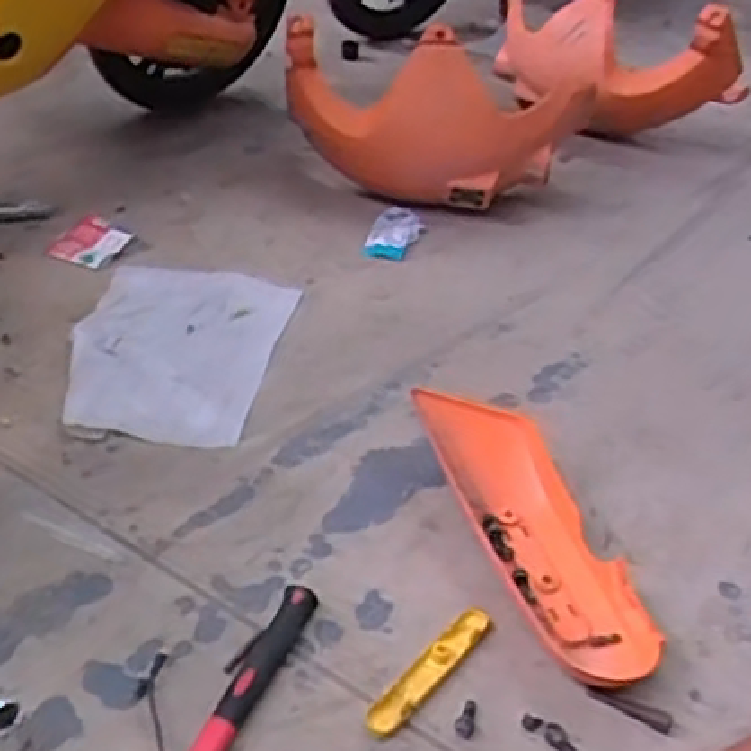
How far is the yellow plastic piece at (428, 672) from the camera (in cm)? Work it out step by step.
Opposite edges: (485, 611), (372, 733)
Physical size ~ 12.8 cm
Size in the image = sqrt((485 - 372)**2 + (733 - 611)**2) = 166 px
Focal length ~ 1020 px
Depth = focal length * physical size / size in the image = 1020 * 12.8 / 166 = 78.7 cm
